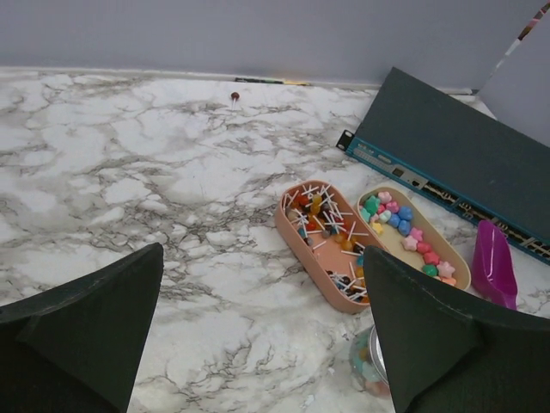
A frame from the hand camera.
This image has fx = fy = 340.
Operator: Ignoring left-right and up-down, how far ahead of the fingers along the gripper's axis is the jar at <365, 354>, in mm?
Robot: 37 millimeters
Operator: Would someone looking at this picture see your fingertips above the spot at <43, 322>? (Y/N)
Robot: Y
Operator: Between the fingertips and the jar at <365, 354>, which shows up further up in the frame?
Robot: the fingertips
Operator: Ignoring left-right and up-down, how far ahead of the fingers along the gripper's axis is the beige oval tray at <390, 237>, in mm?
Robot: 222 millimeters
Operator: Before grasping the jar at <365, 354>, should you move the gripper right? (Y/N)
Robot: Y
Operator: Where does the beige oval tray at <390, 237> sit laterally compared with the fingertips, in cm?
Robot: 18.2 centimeters right
